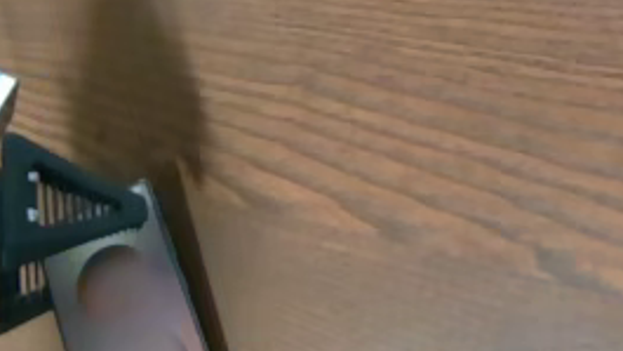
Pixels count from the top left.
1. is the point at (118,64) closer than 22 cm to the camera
no
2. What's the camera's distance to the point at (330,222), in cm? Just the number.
38.3
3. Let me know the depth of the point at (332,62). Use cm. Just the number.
40.4
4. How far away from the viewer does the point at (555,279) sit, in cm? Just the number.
31.1
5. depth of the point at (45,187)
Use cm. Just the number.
38.4
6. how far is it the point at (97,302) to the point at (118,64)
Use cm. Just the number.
16.8
